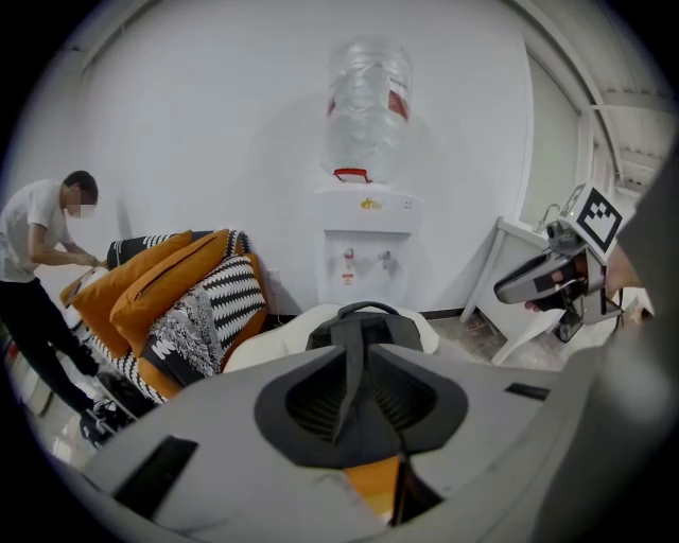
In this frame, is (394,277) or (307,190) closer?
(394,277)

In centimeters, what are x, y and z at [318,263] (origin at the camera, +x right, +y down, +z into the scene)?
(-8.3, -0.9, 44.4)

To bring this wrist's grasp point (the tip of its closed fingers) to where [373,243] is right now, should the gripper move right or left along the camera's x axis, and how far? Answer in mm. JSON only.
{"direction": "right", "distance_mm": 63}

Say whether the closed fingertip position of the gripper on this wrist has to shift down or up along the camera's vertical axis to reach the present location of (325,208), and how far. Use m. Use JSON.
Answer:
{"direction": "up", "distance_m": 0.196}

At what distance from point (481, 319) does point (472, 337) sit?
0.26m

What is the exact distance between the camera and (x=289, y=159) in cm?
55.8

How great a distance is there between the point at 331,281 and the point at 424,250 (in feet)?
1.84

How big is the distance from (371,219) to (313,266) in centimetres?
48.5

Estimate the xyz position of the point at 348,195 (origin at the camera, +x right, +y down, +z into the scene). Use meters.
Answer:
(0.000, -0.170, 0.361)

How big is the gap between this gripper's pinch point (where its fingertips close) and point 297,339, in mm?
364

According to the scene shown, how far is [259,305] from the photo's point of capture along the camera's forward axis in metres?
0.62

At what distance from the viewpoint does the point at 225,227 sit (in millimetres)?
660

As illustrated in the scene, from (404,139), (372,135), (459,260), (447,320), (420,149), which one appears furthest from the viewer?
(447,320)

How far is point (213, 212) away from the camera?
2.025 feet

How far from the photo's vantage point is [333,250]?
43.8cm

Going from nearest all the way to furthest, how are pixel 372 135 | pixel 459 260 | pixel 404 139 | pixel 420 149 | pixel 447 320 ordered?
pixel 372 135 < pixel 404 139 < pixel 420 149 < pixel 459 260 < pixel 447 320

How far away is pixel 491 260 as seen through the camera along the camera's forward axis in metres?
0.80

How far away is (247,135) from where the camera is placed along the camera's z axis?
0.49 metres

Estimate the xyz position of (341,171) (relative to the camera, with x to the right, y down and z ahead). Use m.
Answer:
(-0.020, -0.267, 0.406)

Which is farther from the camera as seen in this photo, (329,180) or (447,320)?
(447,320)

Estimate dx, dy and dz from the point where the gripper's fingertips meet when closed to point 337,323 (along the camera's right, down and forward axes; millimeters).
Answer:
(-31, 72, 227)

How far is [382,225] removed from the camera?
402 millimetres

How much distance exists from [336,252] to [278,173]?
1.500ft

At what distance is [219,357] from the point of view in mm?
345

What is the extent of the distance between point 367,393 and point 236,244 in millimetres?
771

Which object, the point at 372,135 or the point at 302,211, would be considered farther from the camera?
the point at 302,211

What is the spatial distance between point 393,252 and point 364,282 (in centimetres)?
13.4
